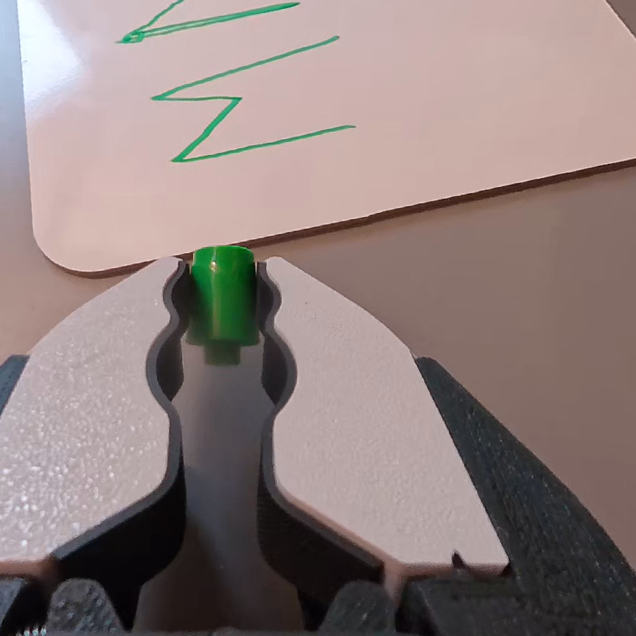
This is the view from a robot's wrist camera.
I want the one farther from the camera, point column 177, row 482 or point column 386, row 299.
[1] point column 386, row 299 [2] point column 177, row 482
1
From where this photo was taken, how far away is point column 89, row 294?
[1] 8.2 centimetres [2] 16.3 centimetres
2
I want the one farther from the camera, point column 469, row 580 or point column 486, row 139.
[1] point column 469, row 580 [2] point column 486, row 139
2
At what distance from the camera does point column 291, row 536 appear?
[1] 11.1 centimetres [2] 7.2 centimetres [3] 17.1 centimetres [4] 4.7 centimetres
2
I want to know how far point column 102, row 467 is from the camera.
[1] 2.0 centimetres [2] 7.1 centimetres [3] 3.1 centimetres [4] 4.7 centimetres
2
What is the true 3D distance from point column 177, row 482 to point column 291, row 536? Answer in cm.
1.6 centimetres
